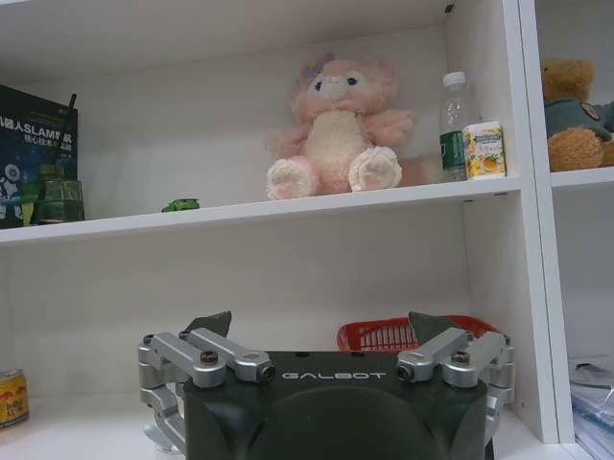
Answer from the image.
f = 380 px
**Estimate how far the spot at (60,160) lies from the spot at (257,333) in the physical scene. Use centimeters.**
52.9 centimeters

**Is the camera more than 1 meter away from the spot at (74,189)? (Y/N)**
N

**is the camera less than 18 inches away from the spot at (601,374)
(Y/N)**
N

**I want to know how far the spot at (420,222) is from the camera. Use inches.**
28.3 inches

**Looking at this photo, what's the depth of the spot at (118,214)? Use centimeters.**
78.0 centimeters

